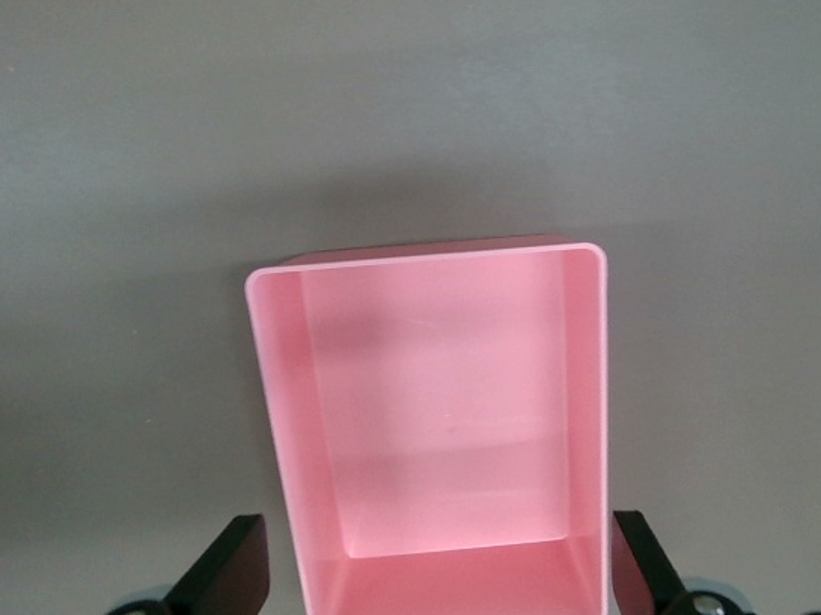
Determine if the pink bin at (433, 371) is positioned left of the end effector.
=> Yes
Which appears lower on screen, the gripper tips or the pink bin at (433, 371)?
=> The gripper tips
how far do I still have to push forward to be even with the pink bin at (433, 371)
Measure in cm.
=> 35.0 centimeters
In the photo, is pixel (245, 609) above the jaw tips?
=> No
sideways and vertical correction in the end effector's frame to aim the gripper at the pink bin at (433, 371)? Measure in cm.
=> Left 2.6 centimeters / down 3.5 centimeters
